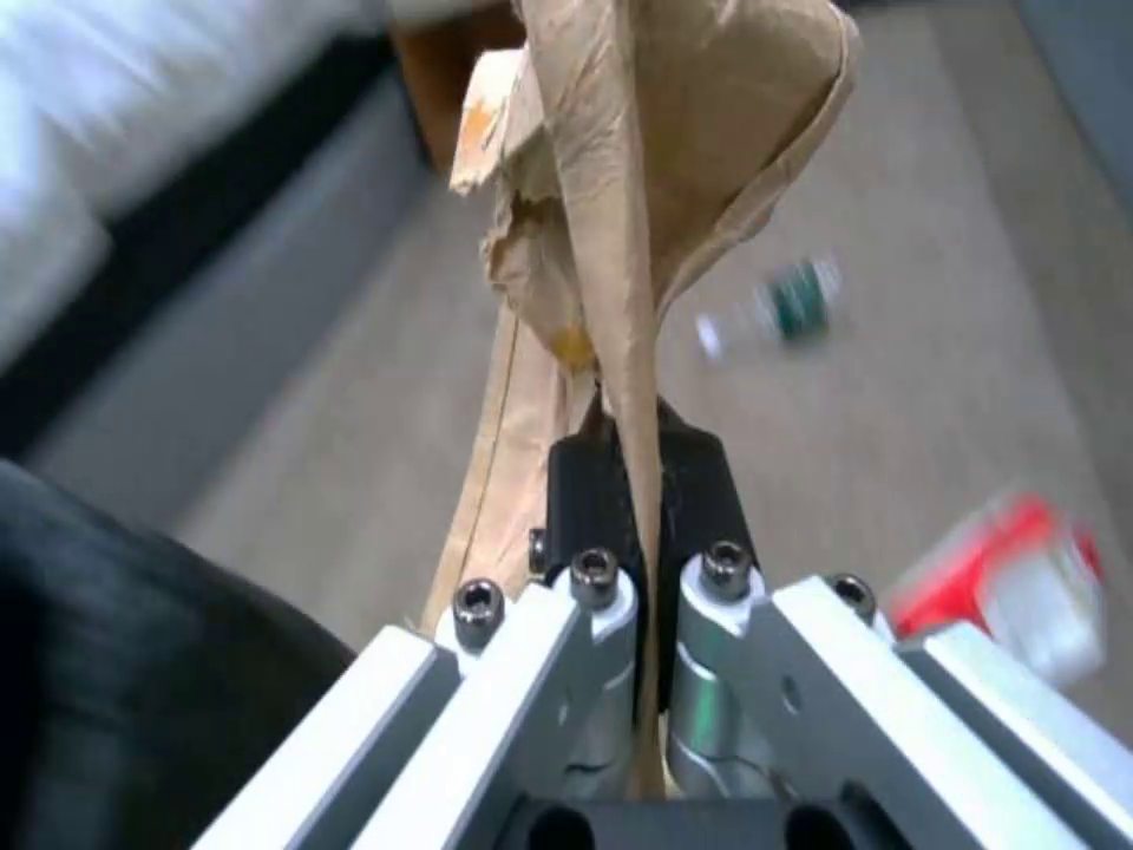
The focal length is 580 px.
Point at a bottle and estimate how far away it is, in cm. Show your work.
Location: (785, 308)
Endpoints: (700, 344), (839, 284)
Span in the image = √((839 − 700)² + (344 − 284)²) = 151 px
Actual span ≈ 19.4 cm
Depth = focal length × actual span / span in the image = 580 × 19.4 / 151 = 74.5 cm
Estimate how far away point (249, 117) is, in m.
0.982
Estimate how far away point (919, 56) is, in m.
1.064
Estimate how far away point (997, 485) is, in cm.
53.3
